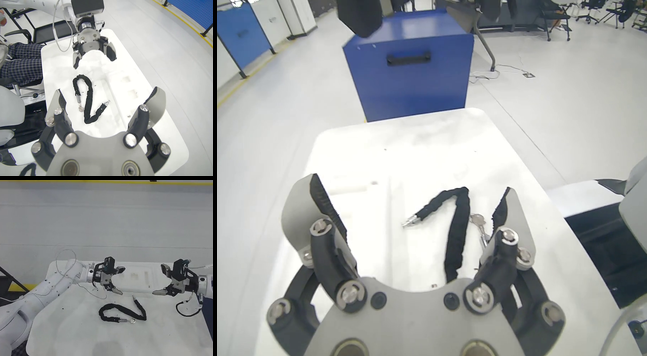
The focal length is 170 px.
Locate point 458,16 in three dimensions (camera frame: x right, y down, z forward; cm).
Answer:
(33.2, -198.7, 204.9)

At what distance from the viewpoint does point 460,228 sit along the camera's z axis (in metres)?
0.340

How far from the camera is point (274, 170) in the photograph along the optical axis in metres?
1.250

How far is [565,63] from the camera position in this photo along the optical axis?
248.0cm

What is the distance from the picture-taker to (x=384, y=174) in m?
0.399

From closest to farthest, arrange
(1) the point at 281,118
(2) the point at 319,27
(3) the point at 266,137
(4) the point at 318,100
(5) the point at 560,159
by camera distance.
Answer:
(5) the point at 560,159 → (3) the point at 266,137 → (1) the point at 281,118 → (4) the point at 318,100 → (2) the point at 319,27

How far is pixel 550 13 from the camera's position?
3222 mm

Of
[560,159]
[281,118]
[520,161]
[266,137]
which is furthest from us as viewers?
[281,118]

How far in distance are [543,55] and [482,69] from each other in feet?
3.729

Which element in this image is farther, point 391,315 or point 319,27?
point 319,27

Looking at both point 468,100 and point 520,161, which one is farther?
point 468,100

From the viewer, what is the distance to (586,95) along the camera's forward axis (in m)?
1.924

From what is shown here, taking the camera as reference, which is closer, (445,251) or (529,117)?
(445,251)

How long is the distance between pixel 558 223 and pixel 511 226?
0.343m

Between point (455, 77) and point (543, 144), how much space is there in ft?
3.882

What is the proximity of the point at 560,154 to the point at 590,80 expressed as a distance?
5.380ft

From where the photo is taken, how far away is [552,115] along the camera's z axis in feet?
5.518

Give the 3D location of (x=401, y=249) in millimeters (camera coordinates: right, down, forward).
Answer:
(-58, 138, 322)

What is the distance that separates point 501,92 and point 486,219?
6.566 ft

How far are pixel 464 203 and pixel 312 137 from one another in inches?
67.32

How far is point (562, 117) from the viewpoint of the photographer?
1.672 meters

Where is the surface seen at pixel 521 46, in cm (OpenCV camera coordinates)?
(154.0, -223.7, 292.6)

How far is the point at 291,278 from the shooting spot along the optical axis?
0.834ft
